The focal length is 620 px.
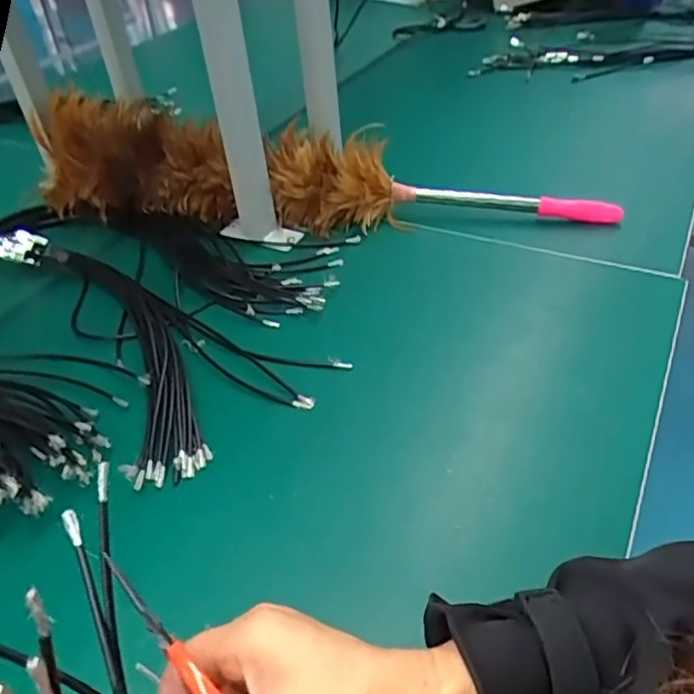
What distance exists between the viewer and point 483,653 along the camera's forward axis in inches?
10.25

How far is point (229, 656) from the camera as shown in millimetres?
259

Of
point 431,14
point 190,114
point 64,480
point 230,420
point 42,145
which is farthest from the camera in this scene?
point 431,14

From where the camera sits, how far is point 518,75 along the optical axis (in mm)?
1146

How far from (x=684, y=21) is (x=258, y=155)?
0.707m

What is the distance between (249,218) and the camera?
2.423 ft

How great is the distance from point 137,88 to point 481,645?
0.923 meters

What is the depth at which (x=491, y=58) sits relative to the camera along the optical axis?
1.124 metres

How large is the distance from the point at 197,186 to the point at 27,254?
0.205 meters

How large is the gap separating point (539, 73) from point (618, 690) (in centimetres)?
104.7

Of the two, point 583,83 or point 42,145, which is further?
point 583,83

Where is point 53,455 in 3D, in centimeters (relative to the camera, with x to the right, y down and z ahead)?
(-22.4, 8.3, 47.6)

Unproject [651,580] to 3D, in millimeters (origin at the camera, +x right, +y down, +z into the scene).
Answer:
(144, 111, 295)

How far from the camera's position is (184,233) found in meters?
0.731

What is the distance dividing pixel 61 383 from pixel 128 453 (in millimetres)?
118

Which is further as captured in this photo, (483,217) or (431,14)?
(431,14)

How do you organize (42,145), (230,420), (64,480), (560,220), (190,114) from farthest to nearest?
(190,114) → (42,145) → (560,220) → (230,420) → (64,480)

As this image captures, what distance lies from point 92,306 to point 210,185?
195 millimetres

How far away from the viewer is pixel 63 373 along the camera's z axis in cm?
57.4

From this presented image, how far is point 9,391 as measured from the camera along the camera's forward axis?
0.552 m

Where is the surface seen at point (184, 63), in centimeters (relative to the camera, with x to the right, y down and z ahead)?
(-30.1, -52.4, 115.3)

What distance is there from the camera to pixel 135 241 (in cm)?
74.9

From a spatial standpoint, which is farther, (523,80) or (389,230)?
(523,80)
